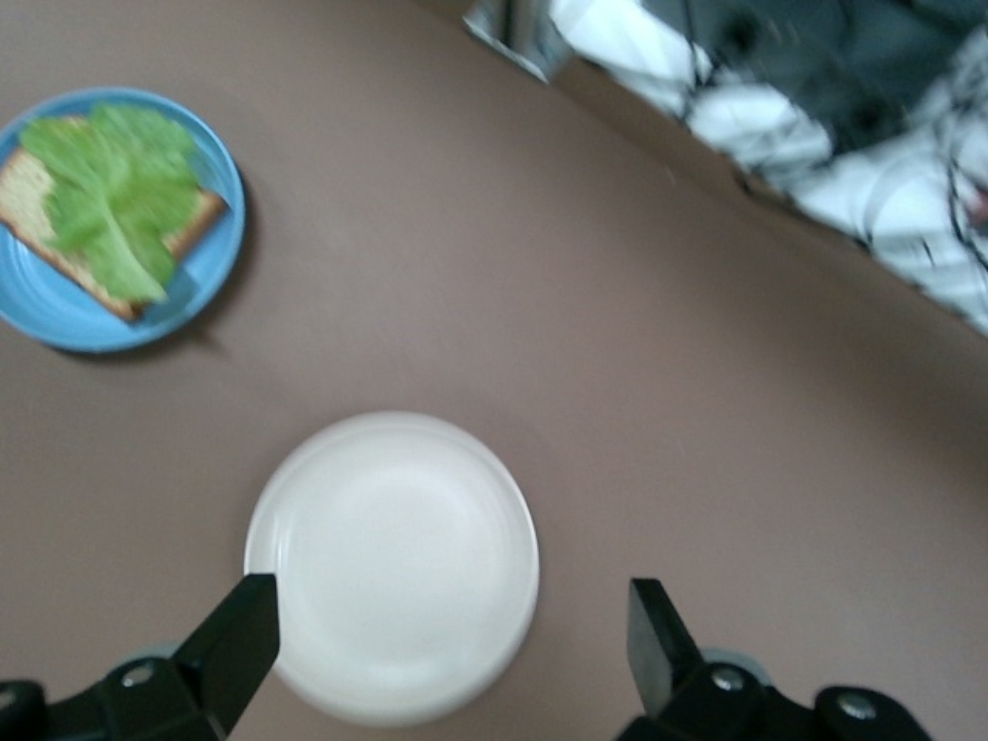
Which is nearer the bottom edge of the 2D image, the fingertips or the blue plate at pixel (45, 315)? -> the fingertips
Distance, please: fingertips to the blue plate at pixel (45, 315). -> 42.6 cm
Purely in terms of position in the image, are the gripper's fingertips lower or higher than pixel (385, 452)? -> lower
